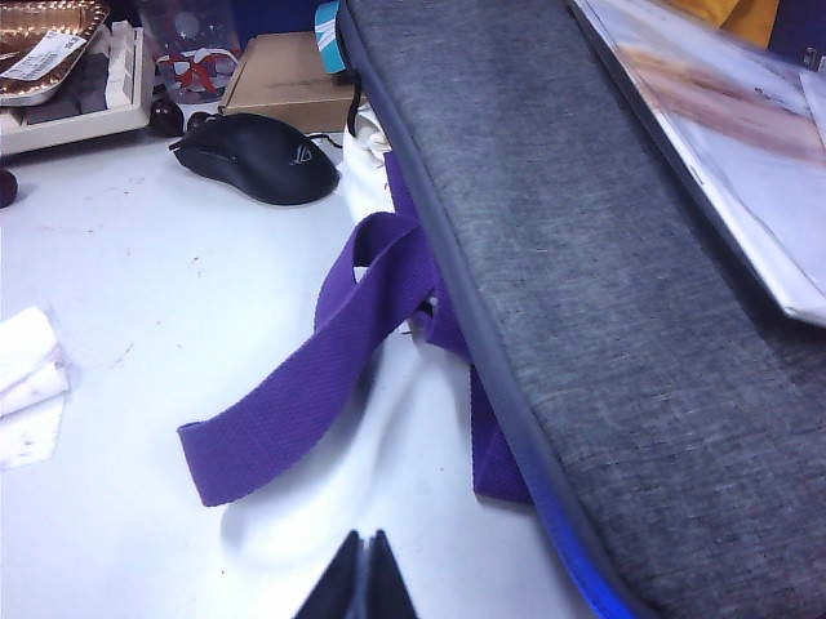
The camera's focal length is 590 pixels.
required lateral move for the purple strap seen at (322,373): left
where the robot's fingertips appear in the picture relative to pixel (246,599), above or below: above
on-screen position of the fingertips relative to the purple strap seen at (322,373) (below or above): below
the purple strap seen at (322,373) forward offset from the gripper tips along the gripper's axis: 5 inches
